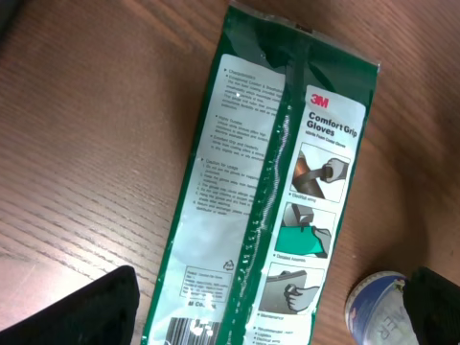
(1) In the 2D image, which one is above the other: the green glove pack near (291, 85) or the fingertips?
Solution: The green glove pack near (291, 85)
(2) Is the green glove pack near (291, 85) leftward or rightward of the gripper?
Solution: Right
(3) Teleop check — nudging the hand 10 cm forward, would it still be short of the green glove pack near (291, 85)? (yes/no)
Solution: Yes
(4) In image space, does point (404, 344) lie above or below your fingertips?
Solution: Below
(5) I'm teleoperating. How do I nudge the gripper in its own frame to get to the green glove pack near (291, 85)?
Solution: Right by 1.6 cm / up by 2.6 cm / forward by 17.6 cm
